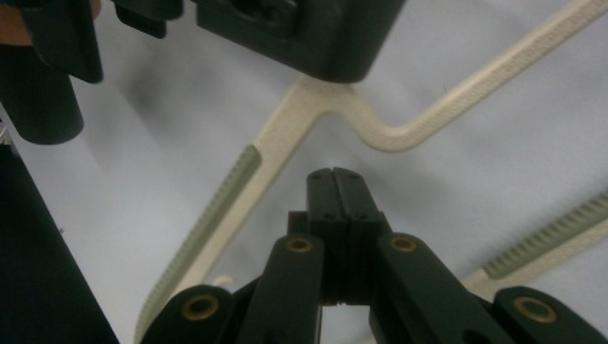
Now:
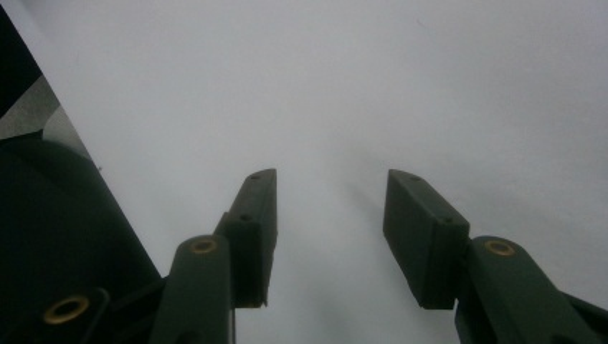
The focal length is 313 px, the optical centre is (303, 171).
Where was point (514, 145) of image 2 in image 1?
[566, 289]
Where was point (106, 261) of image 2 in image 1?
[82, 331]
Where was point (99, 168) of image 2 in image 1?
[61, 230]
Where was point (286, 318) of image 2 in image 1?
out of view
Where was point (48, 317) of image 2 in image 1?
on the gripper
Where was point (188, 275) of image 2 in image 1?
on the gripper
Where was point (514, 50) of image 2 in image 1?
[580, 145]
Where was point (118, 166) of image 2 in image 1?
[80, 230]
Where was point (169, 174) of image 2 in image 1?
[136, 249]
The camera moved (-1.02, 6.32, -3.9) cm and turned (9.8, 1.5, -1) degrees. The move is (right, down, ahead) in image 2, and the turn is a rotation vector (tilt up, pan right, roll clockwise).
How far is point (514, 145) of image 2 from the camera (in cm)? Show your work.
Same point in image 1: (566, 289)
Lens distortion: small
Without the rotation = (566, 289) rotated by (-9.8, -1.5, 1) degrees = (571, 356)
Parallax in y = 356 − 145 = 211 px
Pixels from centre = 356 − 171 = 185 px
Depth = (focal length × move down − pixels from centre × move ahead) / parallax = (313 × 6.32 − 185 × (-3.9)) / 211 = (1978.16 − (-721.5)) / 211 = 2699.66 / 211 = 12.8 cm
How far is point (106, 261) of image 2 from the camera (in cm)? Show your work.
Same point in image 1: (82, 331)
Lens distortion: small
Without the rotation = (82, 331) rotated by (-9.8, -1.5, 1) degrees = (40, 406)
Parallax in y = 406 − 261 = 145 px
Pixels from centre = 406 − 171 = 235 px
Depth = (focal length × move down − pixels from centre × move ahead) / parallax = (313 × 6.32 − 235 × (-3.9)) / 145 = (1978.16 − (-916.5)) / 145 = 2894.66 / 145 = 20.0 cm
